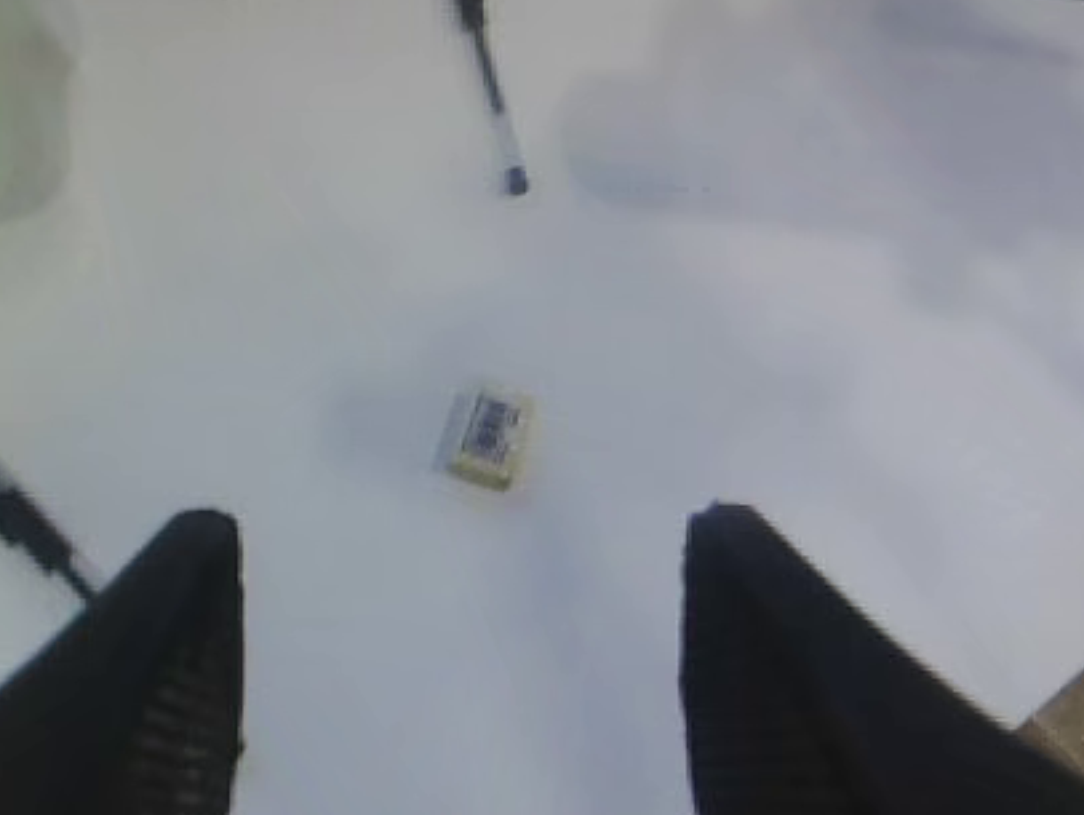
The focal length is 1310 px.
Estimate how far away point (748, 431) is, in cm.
47.4
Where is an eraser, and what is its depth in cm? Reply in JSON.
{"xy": [487, 434], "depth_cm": 45.1}
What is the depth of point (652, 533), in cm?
45.1
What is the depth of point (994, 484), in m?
0.472
